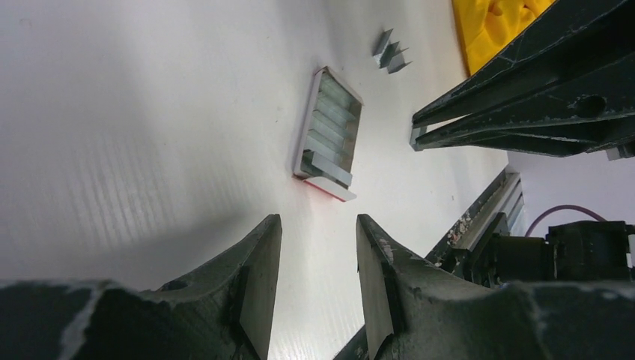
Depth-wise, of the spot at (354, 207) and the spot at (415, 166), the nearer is the spot at (354, 207).
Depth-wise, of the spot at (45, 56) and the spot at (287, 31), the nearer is the spot at (45, 56).
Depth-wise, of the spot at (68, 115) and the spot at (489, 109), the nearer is the spot at (68, 115).
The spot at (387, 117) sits 0.263 meters from the camera.
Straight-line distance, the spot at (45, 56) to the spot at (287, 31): 0.115 meters.
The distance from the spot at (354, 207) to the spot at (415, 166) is 0.105 meters.
